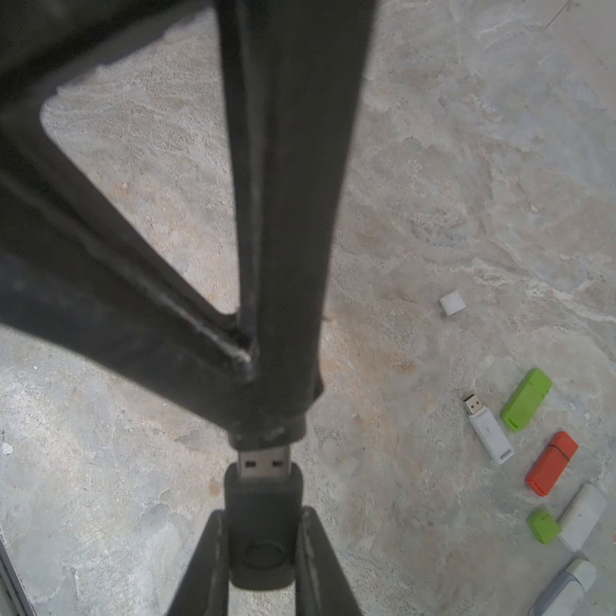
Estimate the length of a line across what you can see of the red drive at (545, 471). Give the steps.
Real size ≈ 5.6 cm
Edges: (533, 491), (569, 436)
Size in pixels = √((569 − 533)² + (491 − 436)²) = 66 px
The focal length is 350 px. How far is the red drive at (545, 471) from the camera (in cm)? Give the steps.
Depth = focal length × real size / size in pixels = 350 × 5.6 / 66 = 29.7 cm
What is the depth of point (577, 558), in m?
0.283
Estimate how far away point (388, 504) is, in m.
0.273
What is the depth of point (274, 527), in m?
0.085
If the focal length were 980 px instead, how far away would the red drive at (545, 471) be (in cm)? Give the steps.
Depth = focal length × real size / size in pixels = 980 × 5.6 / 66 = 83.2 cm
